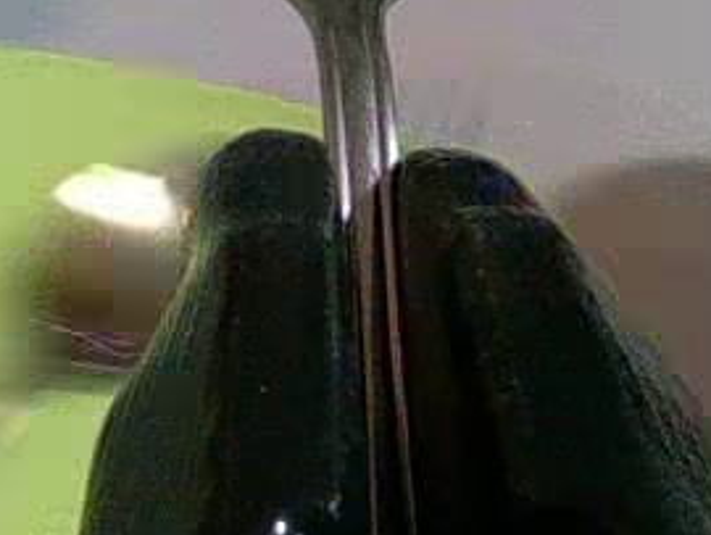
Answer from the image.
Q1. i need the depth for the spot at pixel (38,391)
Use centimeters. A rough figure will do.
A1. Estimated at 17 cm.

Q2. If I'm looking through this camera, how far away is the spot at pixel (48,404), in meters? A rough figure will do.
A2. Close to 0.17 m.

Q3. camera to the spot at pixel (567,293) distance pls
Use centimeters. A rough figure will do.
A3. 7 cm, roughly.

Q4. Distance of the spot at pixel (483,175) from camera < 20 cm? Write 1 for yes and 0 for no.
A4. 1

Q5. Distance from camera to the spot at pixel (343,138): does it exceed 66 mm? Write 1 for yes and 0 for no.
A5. 1

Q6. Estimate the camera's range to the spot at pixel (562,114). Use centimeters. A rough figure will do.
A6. 28 cm or so.

